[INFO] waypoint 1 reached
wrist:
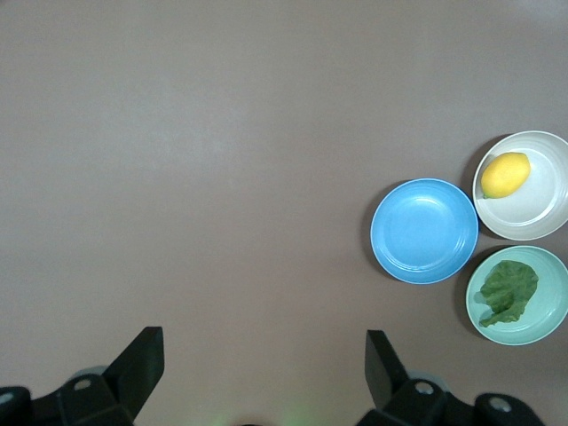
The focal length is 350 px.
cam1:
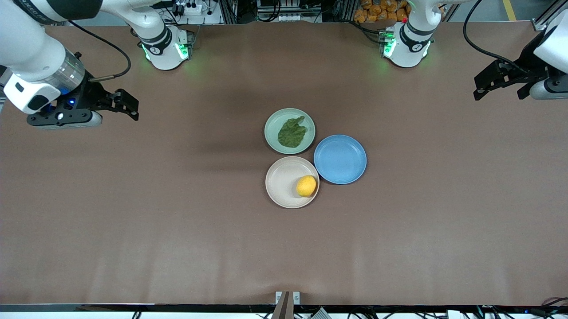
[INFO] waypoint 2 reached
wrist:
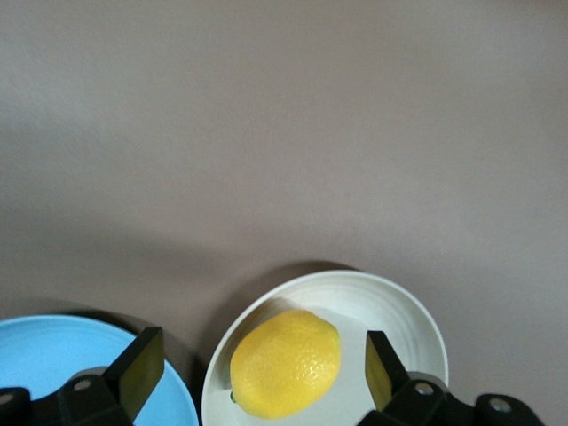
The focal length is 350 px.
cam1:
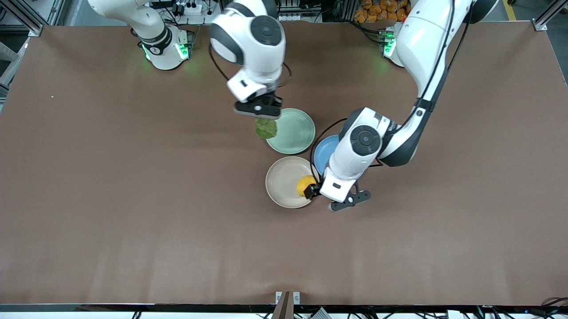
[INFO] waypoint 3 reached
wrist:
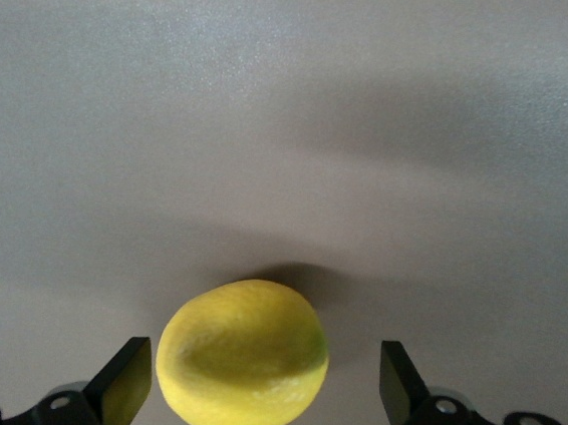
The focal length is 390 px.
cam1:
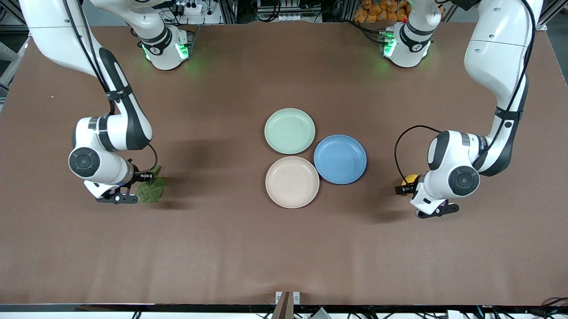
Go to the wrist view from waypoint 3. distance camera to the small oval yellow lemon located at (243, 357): 146 mm.
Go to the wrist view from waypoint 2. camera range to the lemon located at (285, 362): 214 mm.
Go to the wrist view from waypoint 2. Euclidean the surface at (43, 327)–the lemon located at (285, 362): 169 mm.
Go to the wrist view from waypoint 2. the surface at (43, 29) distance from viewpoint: 229 mm.
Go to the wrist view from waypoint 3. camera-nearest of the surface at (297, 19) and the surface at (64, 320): The surface at (297, 19).
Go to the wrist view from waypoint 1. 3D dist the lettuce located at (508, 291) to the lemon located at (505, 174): 235 mm.
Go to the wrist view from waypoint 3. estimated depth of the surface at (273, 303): 158 mm.
